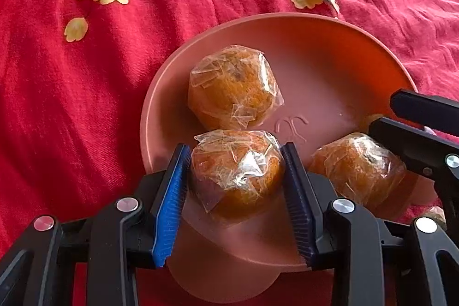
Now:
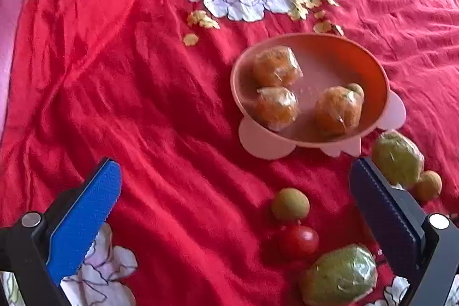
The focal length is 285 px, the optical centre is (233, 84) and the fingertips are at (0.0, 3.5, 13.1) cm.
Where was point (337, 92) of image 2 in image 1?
[362, 151]
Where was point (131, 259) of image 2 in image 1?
out of view
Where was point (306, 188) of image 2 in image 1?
out of view
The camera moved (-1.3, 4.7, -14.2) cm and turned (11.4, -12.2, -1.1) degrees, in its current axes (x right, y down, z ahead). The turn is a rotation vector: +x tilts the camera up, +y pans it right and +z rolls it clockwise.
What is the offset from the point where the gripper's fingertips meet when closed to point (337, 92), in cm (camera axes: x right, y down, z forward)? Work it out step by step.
Same point in image 1: (362, 151)
Lens distortion: significant, but it mostly cancels in the depth
Corrected for the turn = (362, 151) rotated by (-11.4, 12.2, 1.1) degrees = (457, 233)
Parallax in y = 233 − 92 = 141 px
Pixels from centre = 233 − 84 = 149 px
Depth = (focal length × move down − pixels from centre × move ahead) / parallax = (285 × 4.7 − 149 × (-14.2)) / 141 = (1339.5 − (-2115.8)) / 141 = 3455.3 / 141 = 24.5 cm
Right of the camera ≈ 9.4 cm
Down from the camera ≈ 0.7 cm
Offset = (right, down, depth) − fingertips = (9.4, 0.7, 24.5) − (0.0, 3.5, 13.1) = (9.4, -2.8, 11.4) cm
Between the fingers? no
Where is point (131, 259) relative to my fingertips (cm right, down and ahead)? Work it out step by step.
Same point in image 1: out of view, so can't triangulate
Depth by eye ≈ 15.8 cm
Right of the camera ≈ -7.0 cm
Down from the camera ≈ 11.9 cm
Offset = (right, down, depth) − fingertips = (-7.0, 11.9, 15.8) − (0.0, 3.5, 13.1) = (-7.0, 8.4, 2.7) cm
Between the fingers? no
